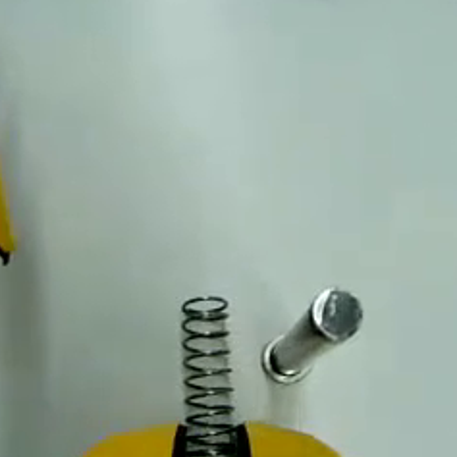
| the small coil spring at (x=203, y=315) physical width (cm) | 1.5 |
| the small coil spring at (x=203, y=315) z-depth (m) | 0.137 |
